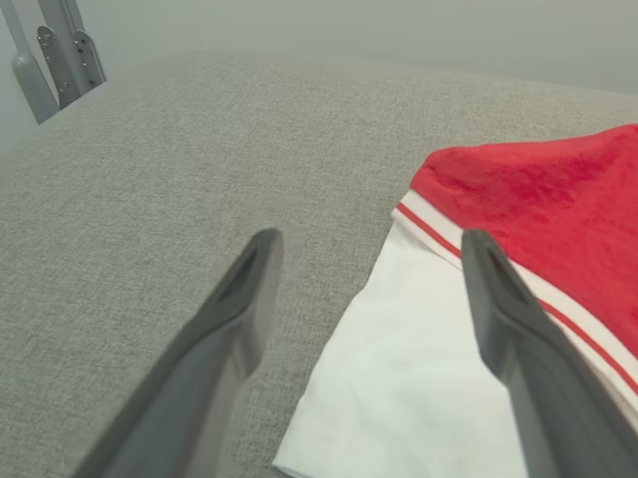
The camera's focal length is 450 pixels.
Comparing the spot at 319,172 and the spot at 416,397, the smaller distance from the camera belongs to the spot at 416,397.
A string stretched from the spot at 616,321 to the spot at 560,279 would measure 2.7 cm.
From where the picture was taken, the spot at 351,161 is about 27.3 cm away.
